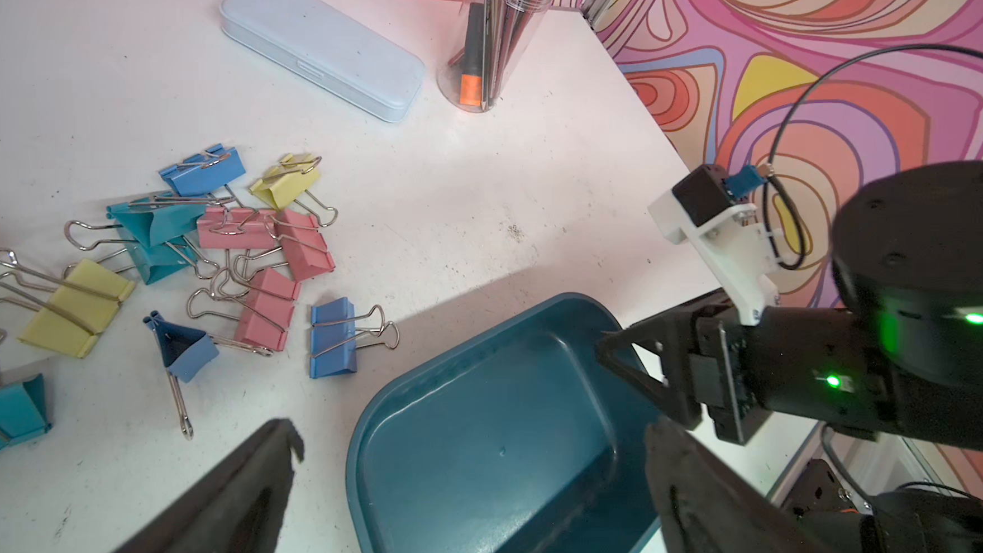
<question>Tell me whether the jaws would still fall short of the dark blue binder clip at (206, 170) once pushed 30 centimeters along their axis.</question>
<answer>No.</answer>
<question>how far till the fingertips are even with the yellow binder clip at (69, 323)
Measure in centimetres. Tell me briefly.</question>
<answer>Still 11.9 centimeters.</answer>
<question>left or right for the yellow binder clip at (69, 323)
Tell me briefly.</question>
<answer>Left.</answer>
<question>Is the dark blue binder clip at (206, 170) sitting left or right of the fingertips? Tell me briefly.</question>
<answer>Left, no doubt.</answer>
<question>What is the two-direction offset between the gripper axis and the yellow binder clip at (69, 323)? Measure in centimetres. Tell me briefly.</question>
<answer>It's 24.4 centimeters to the left and 6.3 centimeters down.</answer>
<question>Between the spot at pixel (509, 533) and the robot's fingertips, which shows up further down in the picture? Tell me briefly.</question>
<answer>The spot at pixel (509, 533) is further down in the picture.</answer>
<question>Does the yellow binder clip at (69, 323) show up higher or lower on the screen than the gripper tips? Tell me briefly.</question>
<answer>In the frame, the yellow binder clip at (69, 323) appears higher than the gripper tips.</answer>
